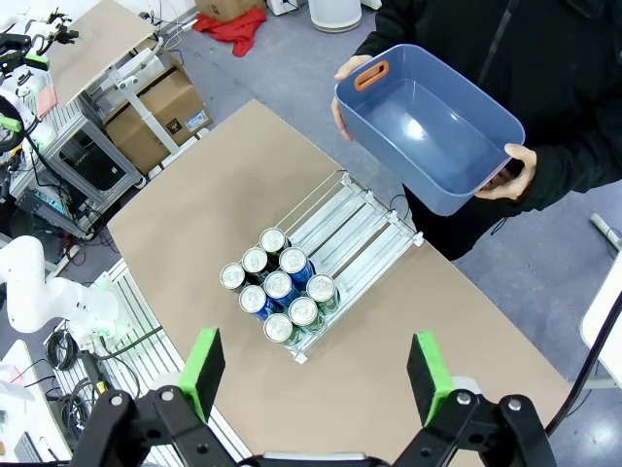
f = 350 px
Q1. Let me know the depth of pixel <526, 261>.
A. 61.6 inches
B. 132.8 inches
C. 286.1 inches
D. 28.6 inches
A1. A

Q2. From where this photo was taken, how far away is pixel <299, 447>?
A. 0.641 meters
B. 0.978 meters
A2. A

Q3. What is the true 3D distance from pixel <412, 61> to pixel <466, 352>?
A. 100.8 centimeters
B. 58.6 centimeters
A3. B

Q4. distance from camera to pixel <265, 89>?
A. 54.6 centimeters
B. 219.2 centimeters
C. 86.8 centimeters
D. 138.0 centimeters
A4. B

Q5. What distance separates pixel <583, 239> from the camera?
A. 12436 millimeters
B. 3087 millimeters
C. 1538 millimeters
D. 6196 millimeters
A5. C

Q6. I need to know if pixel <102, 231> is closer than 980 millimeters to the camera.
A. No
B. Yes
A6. A

